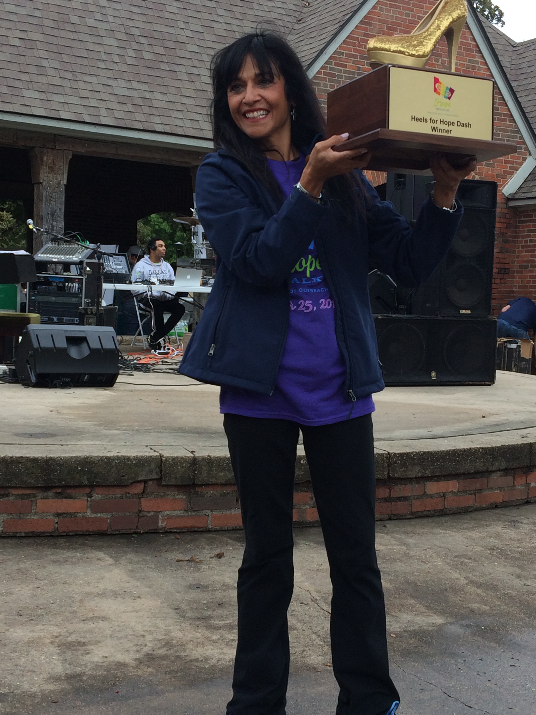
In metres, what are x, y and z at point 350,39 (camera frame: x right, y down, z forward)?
(1.31, -5.05, 12.95)

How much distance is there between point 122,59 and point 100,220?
6805 millimetres

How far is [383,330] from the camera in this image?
23.9 feet

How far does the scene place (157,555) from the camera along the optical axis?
360 cm

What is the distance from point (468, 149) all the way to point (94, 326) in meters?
5.83

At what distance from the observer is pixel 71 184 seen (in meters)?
18.1

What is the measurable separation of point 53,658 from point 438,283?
5699mm

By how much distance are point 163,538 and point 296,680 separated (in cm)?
148

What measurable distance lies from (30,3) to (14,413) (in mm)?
9033

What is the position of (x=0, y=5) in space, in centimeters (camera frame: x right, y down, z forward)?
(-381, -501, 1161)

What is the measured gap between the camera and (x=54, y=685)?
2.38 meters

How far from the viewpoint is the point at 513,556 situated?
12.6ft

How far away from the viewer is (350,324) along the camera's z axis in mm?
2025

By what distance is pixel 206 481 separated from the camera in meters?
3.92

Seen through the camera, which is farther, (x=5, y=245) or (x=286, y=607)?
(x=5, y=245)

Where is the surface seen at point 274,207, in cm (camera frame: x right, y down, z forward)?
(2, -37, 201)

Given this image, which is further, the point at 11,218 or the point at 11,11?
the point at 11,218

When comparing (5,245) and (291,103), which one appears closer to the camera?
(291,103)

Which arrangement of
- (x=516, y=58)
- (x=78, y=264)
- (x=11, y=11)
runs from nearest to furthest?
(x=78, y=264) < (x=11, y=11) < (x=516, y=58)

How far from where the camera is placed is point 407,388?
24.2 feet

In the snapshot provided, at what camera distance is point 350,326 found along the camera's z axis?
79.7 inches

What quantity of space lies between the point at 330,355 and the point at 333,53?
38.7ft

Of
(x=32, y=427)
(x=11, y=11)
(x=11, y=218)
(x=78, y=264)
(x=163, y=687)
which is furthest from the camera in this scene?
(x=11, y=218)
